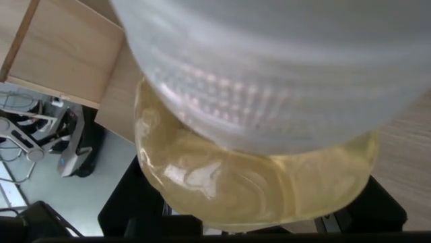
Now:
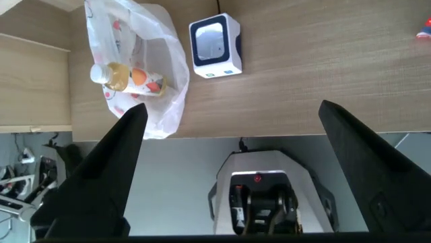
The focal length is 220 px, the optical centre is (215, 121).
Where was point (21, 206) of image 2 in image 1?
[32, 146]
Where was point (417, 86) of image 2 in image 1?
out of view
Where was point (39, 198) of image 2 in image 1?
[50, 145]
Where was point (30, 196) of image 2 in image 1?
[44, 140]
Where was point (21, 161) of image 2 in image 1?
[52, 102]
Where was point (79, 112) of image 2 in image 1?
[112, 98]
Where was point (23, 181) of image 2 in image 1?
[46, 121]
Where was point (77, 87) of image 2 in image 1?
[120, 71]
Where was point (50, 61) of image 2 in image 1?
[106, 36]
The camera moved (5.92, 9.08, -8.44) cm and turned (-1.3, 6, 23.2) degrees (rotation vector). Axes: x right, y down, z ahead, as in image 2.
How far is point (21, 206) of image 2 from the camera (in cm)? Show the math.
In image 1: (32, 146)
Lens distortion: small
Without the rotation = (32, 146) rotated by (1.3, -6, -23.2) degrees = (18, 224)
Parallax in y = 224 - 206 = 18 px
Pixels from centre = 224 - 121 = 103 px
Depth = (focal length * move down - pixels from centre * move ahead) / parallax = (220 * 9.08 - 103 * (-8.44)) / 18 = (1997.6 - (-869.32)) / 18 = 2866.92 / 18 = 159.3 cm
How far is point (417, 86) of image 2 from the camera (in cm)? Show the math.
In image 1: out of view, so can't triangulate
Estimated depth ~ 32.7 cm
